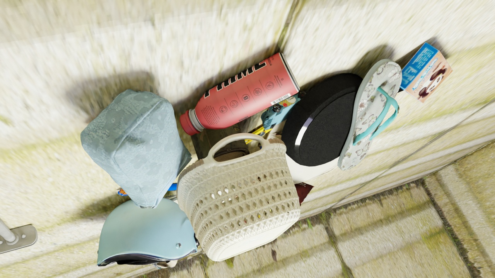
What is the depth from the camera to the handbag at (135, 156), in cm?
49.5
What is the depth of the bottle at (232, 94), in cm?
51.3
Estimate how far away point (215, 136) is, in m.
0.589
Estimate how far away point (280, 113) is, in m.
0.628
